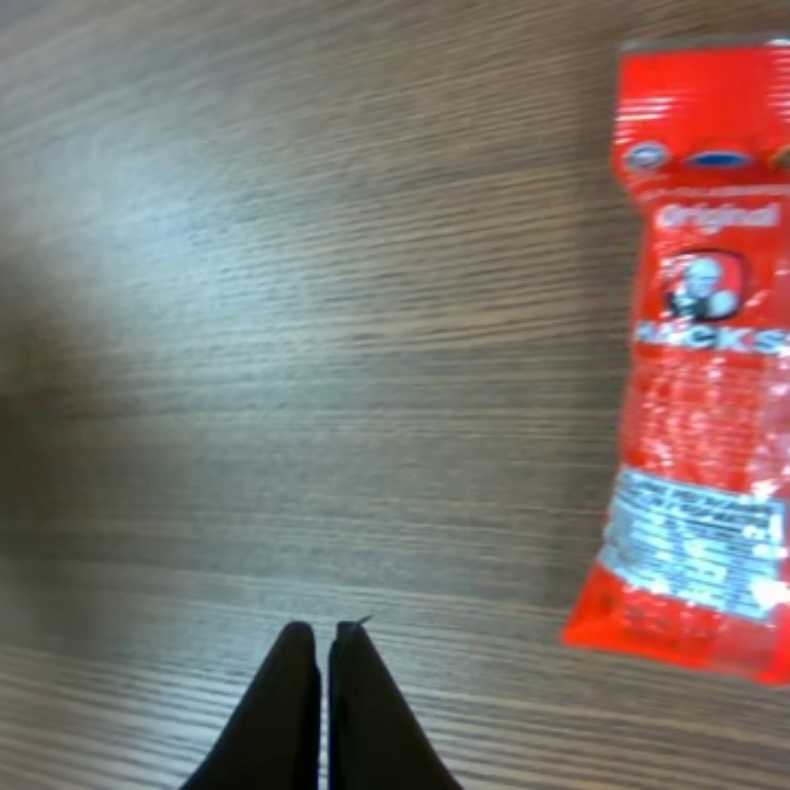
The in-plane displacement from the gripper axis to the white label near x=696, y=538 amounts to 8.9cm to the right and 3.1cm down.
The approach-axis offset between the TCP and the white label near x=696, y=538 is 6.9cm.
